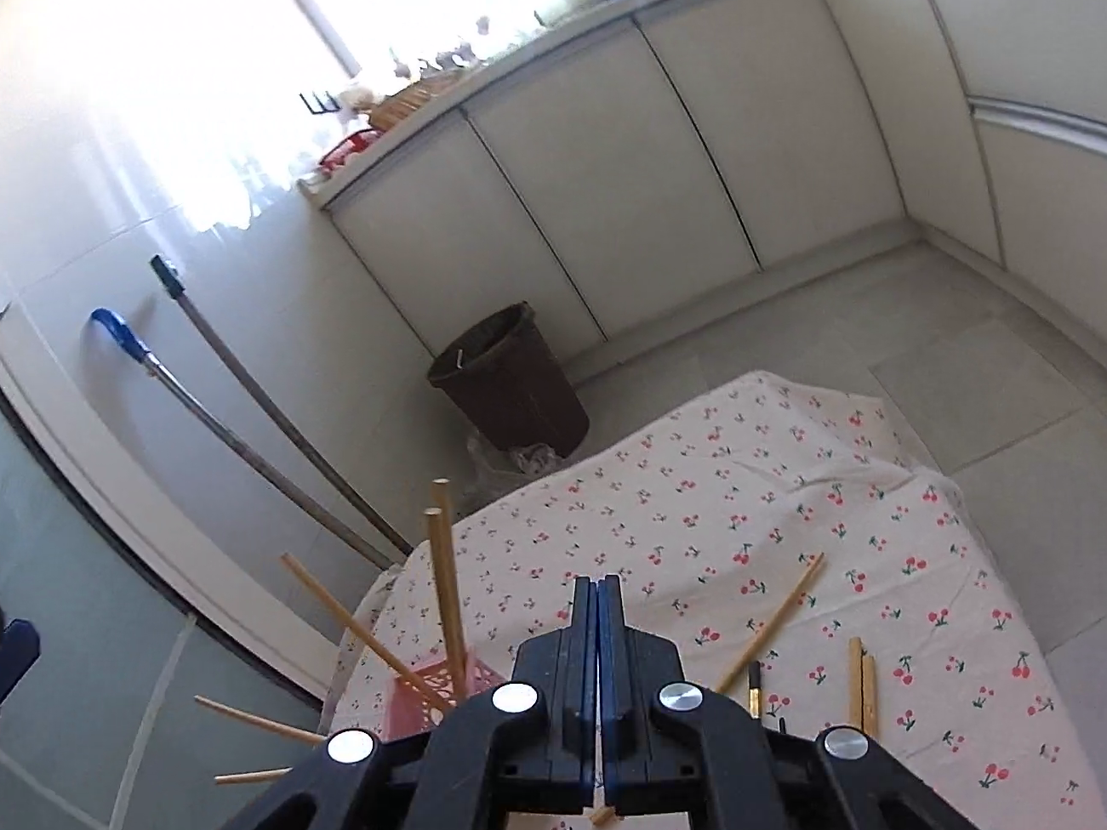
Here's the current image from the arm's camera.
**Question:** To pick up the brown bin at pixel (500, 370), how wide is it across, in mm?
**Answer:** 215 millimeters

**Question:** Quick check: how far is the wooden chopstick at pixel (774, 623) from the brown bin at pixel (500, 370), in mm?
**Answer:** 766 millimeters

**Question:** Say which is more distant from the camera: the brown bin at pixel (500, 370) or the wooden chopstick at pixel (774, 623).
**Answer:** the brown bin

